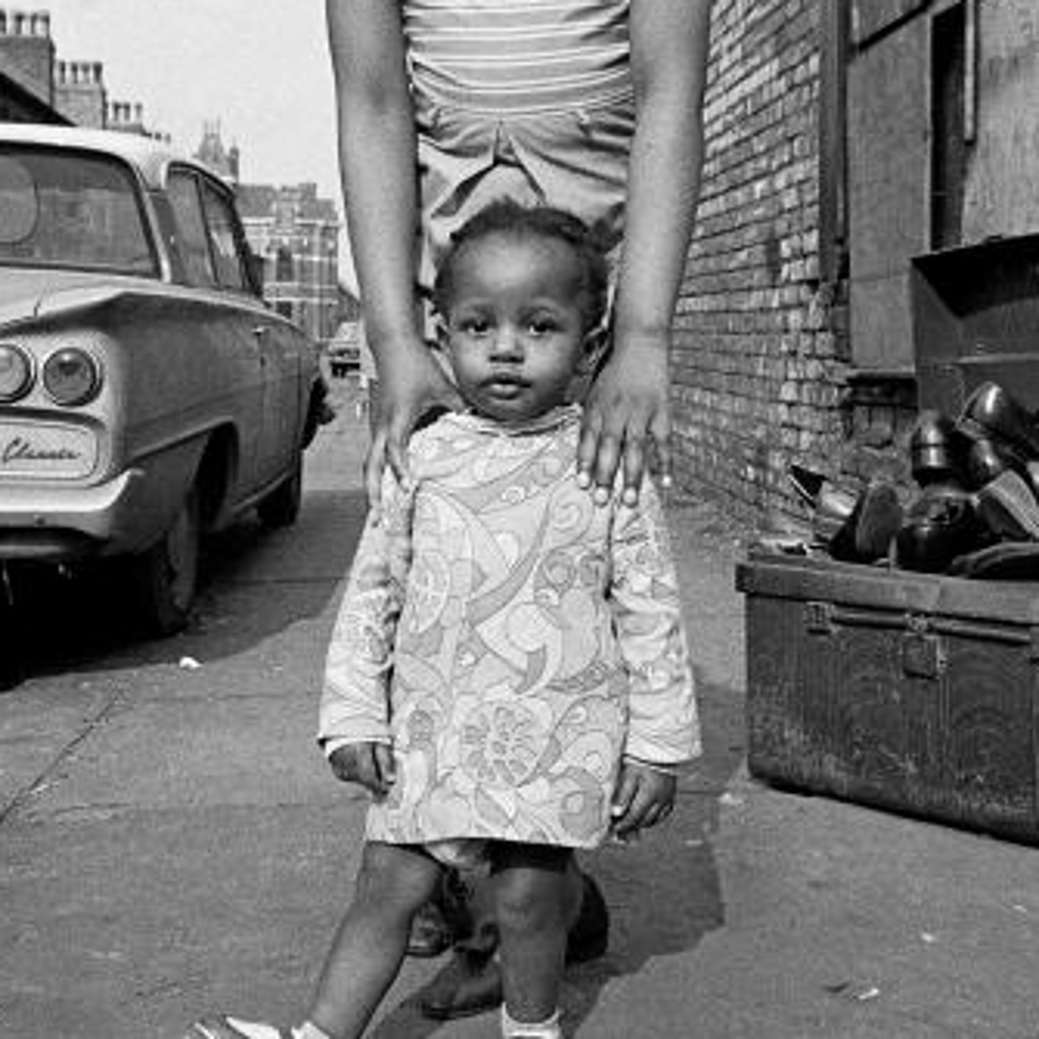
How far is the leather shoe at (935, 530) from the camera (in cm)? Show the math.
Opposite edges: (899, 532), (985, 532)
Real size across the line of sight ≈ 18.6 cm
Size in pixels = 985 - 899 = 86 px
Focal length ≈ 1620 px
Depth = focal length × real size / size in pixels = 1620 × 18.6 / 86 = 350.4 cm
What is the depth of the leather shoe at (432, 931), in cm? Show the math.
Opposite edges: (431, 903), (431, 958)
Real size across the line of sight ≈ 9.4 cm
Size in pixels = 958 - 903 = 55 px
Depth = focal length × real size / size in pixels = 1620 × 9.4 / 55 = 276.9 cm
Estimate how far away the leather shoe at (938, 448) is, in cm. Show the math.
Opposite edges: (934, 411), (934, 486)
Real size across the line of sight ≈ 17.3 cm
Size in pixels = 486 - 411 = 75 px
Depth = focal length × real size / size in pixels = 1620 × 17.3 / 75 = 373.7 cm
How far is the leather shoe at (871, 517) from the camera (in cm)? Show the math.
Opposite edges: (892, 483), (844, 560)
Real size across the line of sight ≈ 20.1 cm
Size in pixels = √((892 - 844)² + (560 - 483)²) = 91 px
Depth = focal length × real size / size in pixels = 1620 × 20.1 / 91 = 357.8 cm
